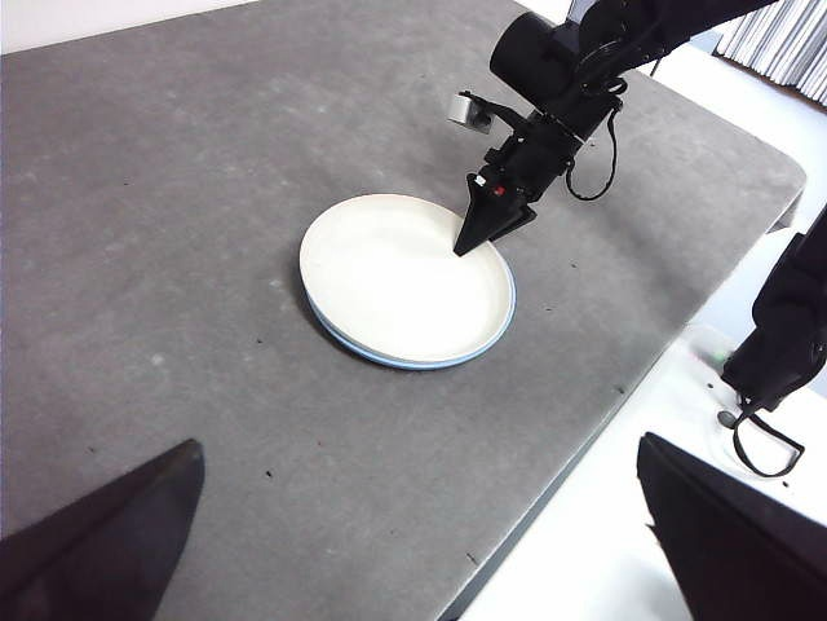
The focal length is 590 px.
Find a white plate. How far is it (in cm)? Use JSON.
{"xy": [389, 285], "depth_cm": 56.4}
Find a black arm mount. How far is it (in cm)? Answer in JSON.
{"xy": [566, 67], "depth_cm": 49.3}
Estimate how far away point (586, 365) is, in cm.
55.9
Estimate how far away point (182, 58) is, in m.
0.764
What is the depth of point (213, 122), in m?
0.691
